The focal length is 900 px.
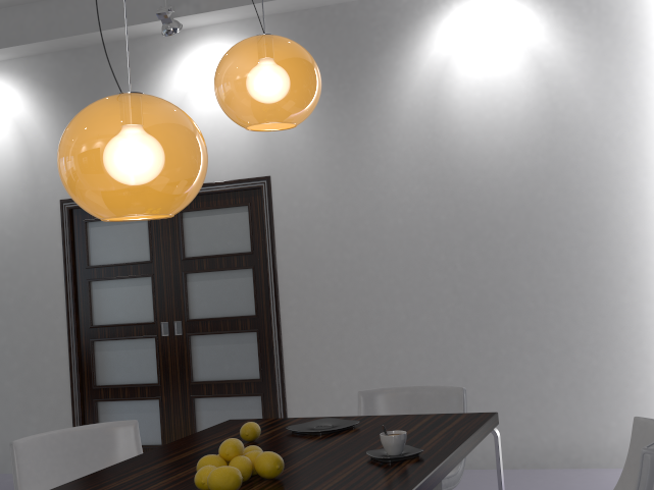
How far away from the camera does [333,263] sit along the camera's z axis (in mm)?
6237

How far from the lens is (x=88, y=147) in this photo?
6.95ft

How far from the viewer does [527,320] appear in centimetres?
574

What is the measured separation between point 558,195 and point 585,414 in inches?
54.7

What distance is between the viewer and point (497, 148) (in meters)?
5.81

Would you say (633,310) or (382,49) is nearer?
(633,310)

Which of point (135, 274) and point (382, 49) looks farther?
point (135, 274)

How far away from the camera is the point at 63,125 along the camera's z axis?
706 cm

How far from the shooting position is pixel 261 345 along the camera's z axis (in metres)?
6.46

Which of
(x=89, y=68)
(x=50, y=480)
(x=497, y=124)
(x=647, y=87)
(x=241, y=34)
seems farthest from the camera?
(x=89, y=68)

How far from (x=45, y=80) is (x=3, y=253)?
1.38 meters

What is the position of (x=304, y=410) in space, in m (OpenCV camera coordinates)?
(-0.15, 1.14, 6.32)

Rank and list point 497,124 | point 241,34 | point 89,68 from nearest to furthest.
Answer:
1. point 497,124
2. point 241,34
3. point 89,68

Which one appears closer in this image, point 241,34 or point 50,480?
point 50,480

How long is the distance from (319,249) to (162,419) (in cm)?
175

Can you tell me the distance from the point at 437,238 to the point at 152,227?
2177mm

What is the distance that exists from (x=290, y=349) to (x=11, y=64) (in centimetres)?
320

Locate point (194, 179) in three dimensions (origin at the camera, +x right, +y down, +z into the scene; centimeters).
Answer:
(-32, -16, 222)

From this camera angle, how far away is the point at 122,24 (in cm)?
651

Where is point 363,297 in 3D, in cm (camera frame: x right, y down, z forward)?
(25, 36, 616)

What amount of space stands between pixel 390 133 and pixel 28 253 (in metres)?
3.04

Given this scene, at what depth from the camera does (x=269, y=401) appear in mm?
6438

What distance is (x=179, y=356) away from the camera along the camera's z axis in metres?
6.71
